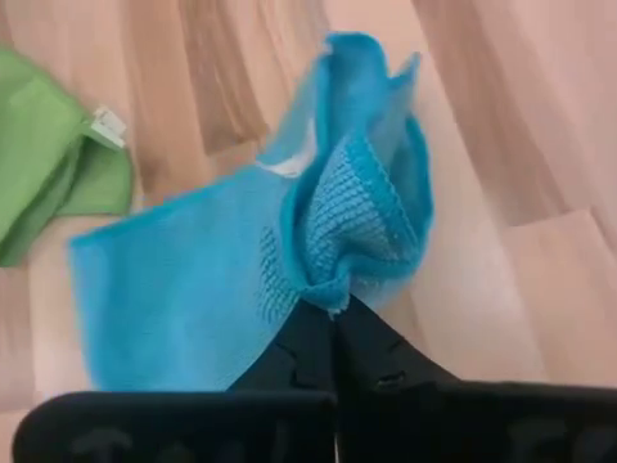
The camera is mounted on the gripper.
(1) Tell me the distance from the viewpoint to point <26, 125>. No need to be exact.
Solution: It's roughly 26 cm from the lens.
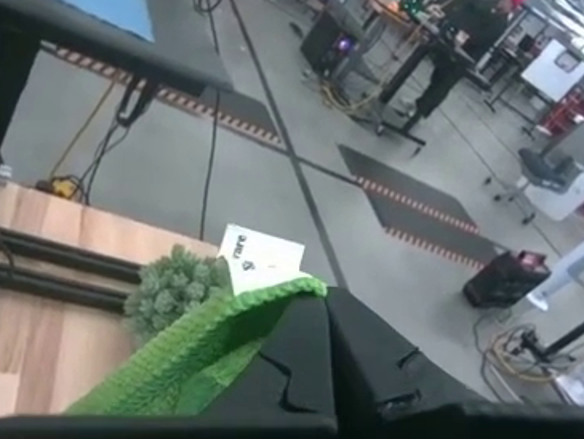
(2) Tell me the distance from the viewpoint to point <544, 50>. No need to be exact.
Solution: It's roughly 543 cm from the lens.
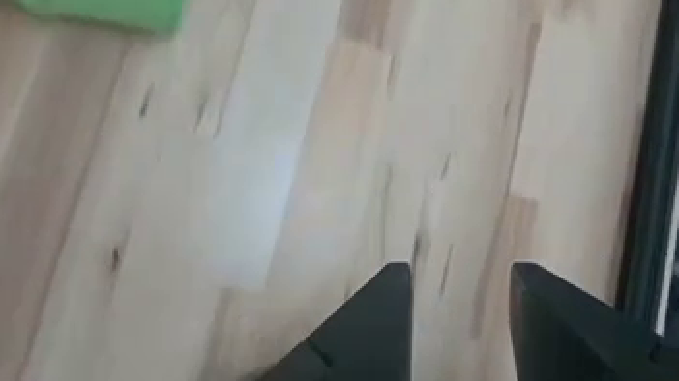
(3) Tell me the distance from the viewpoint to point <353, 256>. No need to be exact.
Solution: It's roughly 35 cm from the lens.
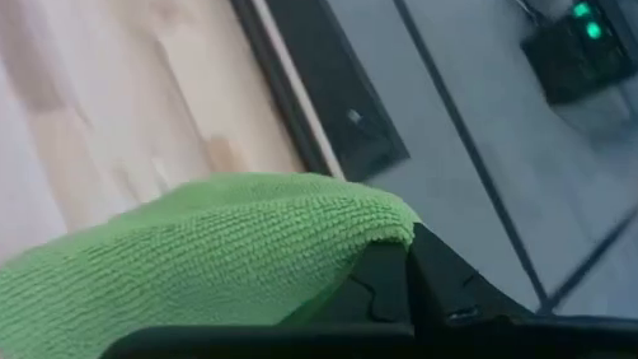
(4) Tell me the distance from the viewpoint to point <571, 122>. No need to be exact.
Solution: It's roughly 250 cm from the lens.
